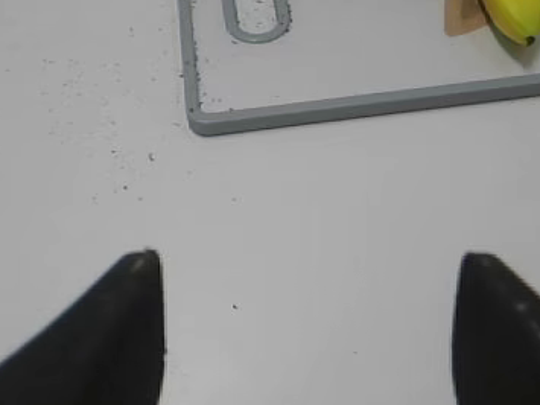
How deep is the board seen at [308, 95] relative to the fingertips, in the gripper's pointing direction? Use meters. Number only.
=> 0.30
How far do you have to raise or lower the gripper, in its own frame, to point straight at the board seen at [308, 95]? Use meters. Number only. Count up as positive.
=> -0.07
